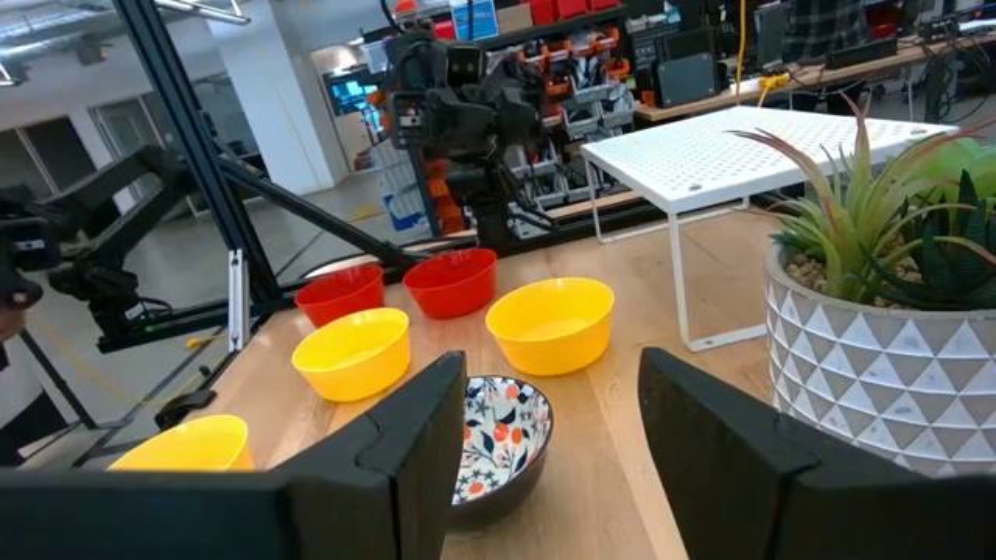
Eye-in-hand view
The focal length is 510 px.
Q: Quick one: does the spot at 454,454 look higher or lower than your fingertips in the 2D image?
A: lower
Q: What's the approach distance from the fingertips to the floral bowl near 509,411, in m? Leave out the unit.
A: 0.194
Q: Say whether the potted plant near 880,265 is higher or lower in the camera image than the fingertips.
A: higher
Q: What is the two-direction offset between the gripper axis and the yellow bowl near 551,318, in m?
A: right by 0.041; down by 0.161
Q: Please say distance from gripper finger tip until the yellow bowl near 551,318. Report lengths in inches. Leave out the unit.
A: 16.3
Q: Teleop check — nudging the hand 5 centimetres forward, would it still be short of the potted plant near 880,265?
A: yes
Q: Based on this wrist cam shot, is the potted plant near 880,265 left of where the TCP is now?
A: no
